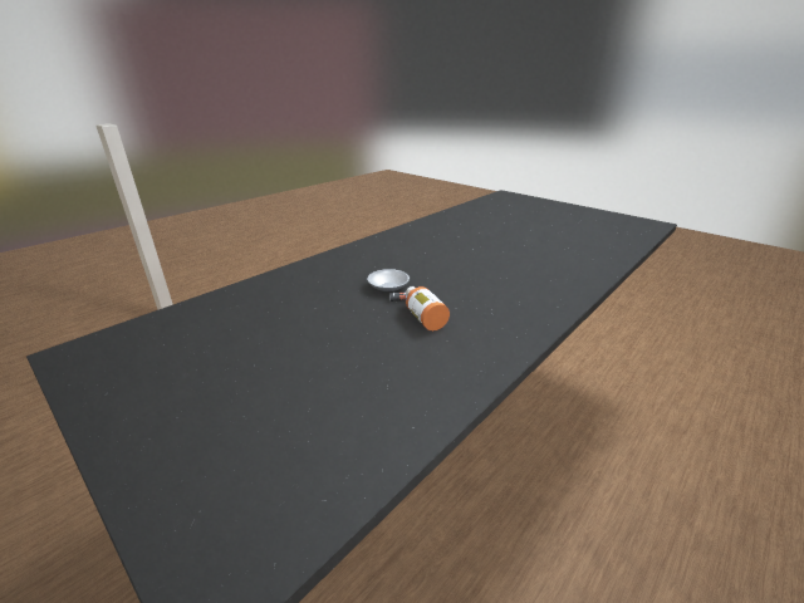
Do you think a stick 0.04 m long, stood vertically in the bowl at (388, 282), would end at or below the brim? No.
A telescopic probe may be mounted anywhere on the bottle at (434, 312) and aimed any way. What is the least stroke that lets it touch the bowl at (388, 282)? 0.05 m.
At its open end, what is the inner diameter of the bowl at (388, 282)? 0.11 m.
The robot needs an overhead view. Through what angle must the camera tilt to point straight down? 61°.
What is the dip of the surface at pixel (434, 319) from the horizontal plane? 90°.
